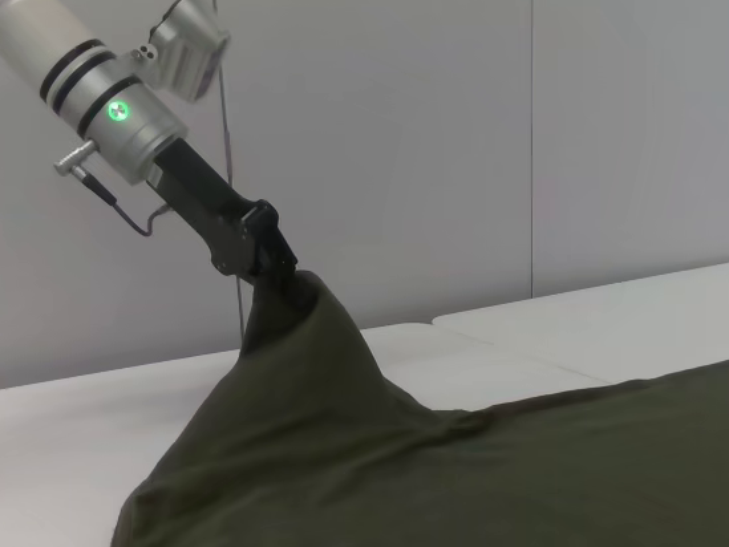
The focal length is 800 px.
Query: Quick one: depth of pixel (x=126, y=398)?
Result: Pixel (x=126, y=398) has a depth from the camera of 27.3 inches.
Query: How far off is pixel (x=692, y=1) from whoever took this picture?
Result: Pixel (x=692, y=1) appears at a camera distance of 42.7 inches.
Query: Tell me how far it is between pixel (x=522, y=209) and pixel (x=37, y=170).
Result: Measured in 3D, the distance from pixel (x=522, y=209) to pixel (x=37, y=170) is 22.7 inches.
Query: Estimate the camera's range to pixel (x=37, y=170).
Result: The camera sees pixel (x=37, y=170) at a depth of 30.8 inches.
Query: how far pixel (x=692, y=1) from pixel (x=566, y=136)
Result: Measured point to point, pixel (x=692, y=1) and pixel (x=566, y=136) are 10.0 inches apart.
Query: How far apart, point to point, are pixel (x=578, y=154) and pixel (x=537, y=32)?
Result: The vector from pixel (x=578, y=154) to pixel (x=537, y=32) has a length of 6.5 inches.
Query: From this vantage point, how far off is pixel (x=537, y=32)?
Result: From the viewpoint of this photo, pixel (x=537, y=32) is 39.3 inches away.
